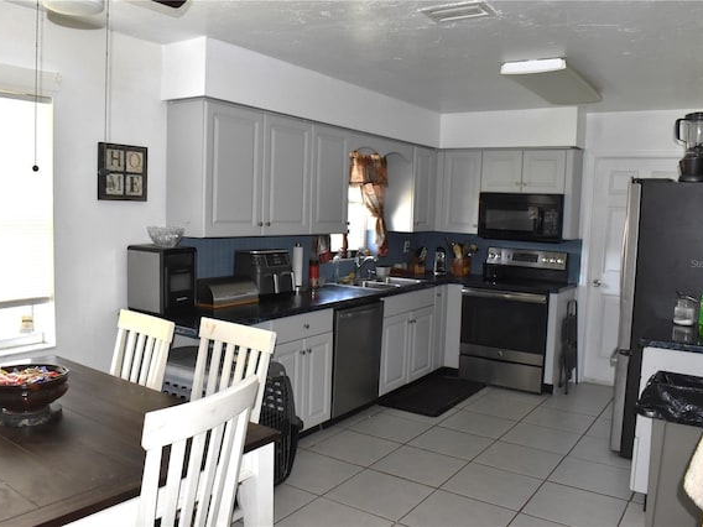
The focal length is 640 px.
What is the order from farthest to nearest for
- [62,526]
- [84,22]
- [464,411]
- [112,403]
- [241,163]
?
[464,411]
[241,163]
[84,22]
[112,403]
[62,526]

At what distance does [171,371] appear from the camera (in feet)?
11.0

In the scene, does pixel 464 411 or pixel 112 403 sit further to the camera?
pixel 464 411

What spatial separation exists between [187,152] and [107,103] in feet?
1.65

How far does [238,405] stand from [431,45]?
2.54m

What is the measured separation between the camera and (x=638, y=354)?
397 cm

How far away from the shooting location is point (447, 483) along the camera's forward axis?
360 centimetres

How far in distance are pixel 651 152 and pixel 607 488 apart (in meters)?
3.13

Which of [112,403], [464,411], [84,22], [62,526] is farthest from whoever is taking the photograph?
[464,411]

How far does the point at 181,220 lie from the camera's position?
12.3 feet

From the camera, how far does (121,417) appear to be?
7.03ft

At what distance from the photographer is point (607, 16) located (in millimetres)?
2967

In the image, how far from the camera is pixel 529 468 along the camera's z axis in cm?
387

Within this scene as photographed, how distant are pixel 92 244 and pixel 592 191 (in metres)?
4.33

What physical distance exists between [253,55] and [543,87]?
190 centimetres

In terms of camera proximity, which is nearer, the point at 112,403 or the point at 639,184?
the point at 112,403

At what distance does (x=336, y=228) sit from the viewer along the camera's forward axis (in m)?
4.74

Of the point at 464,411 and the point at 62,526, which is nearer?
the point at 62,526

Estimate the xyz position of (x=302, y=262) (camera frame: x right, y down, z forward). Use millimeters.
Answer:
(-373, -5, 4876)

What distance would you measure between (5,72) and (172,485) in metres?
2.36

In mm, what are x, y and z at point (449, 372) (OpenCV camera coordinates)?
(890, 992, 5823)

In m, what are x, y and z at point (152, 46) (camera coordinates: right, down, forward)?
(-1.15, -1.26, 3.70)

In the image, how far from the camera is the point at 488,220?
19.2 ft
